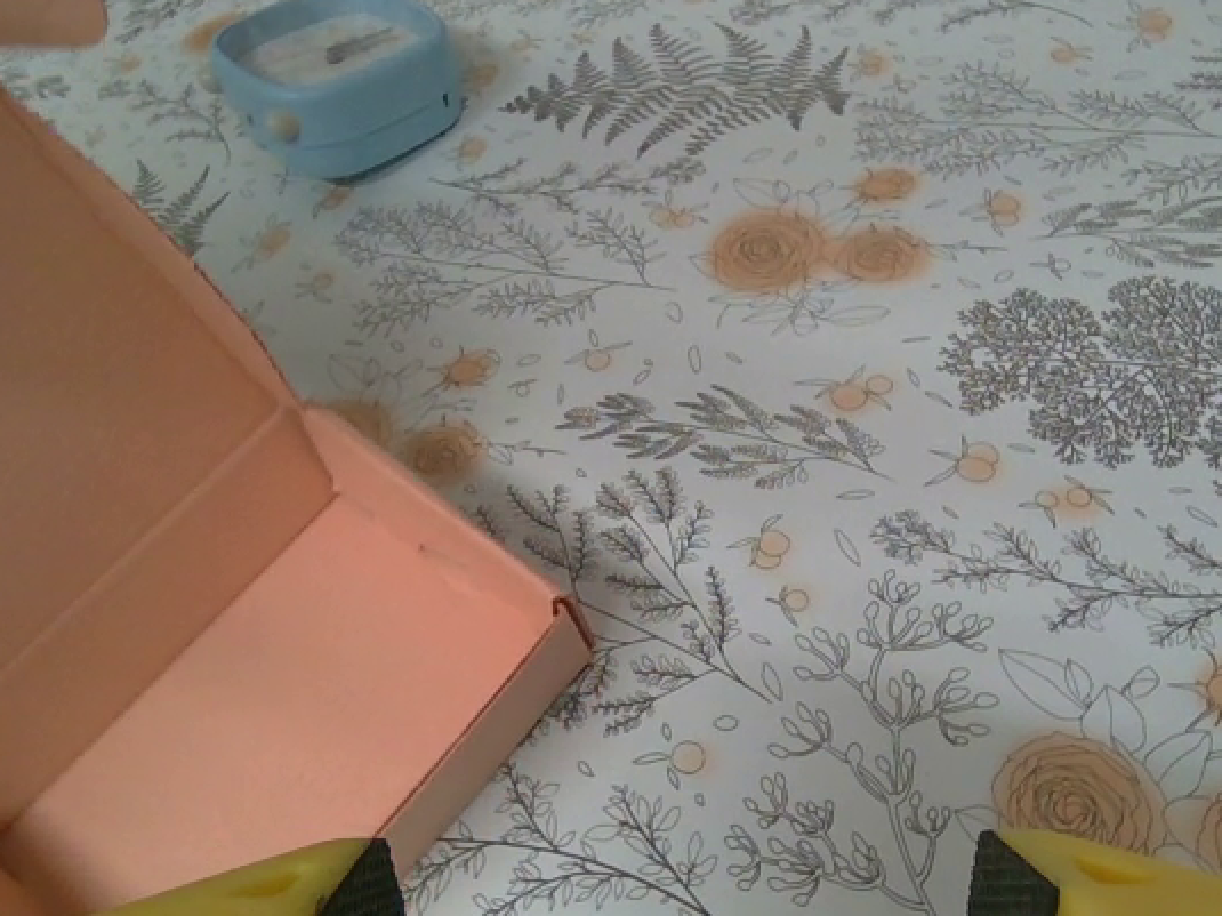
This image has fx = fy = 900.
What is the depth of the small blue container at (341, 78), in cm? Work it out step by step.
Real size ≈ 9.4 cm
Edges: (246, 125), (445, 26)
Size in pixels = √((445 - 246)² + (125 - 26)²) = 222 px
Distance from the camera = focal length × real size / size in pixels = 900 × 9.4 / 222 = 38.1 cm
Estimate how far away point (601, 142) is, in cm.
38.6
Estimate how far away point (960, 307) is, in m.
0.307
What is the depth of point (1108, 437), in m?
0.271
